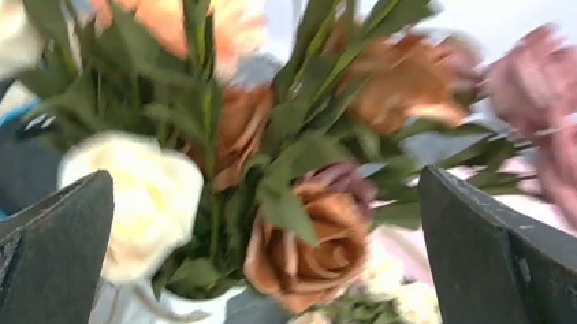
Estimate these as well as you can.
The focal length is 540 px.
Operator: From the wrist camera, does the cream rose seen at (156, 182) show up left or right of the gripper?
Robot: Pretty sure it's left.
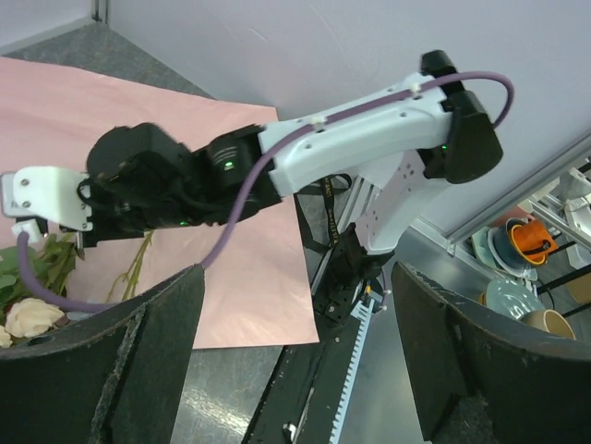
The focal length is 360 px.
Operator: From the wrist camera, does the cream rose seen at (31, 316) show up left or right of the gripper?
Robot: Pretty sure it's left.
